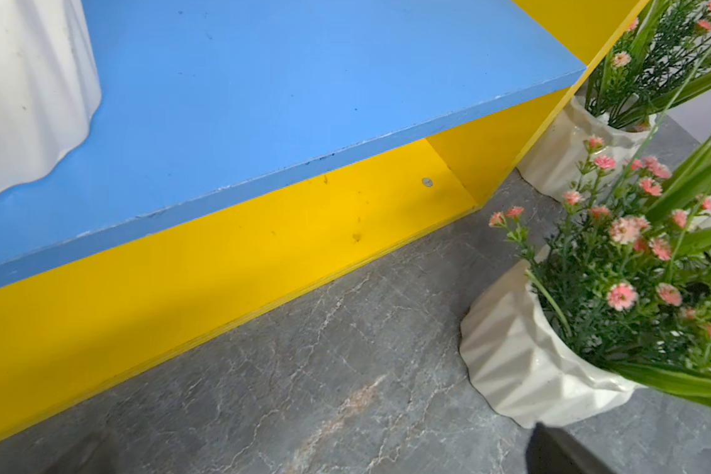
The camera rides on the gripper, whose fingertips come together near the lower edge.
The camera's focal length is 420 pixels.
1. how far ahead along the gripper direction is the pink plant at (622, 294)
8.8 cm in the pointing direction.
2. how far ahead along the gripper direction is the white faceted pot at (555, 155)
28.2 cm in the pointing direction.
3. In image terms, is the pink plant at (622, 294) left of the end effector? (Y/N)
N
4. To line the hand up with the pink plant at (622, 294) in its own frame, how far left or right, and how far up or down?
Aligning the claw with the pink plant at (622, 294) in the gripper's own frame takes 13.4 cm right and 2.5 cm down.
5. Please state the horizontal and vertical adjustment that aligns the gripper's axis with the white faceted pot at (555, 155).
Move the gripper 20.5 cm right and 3.3 cm down.
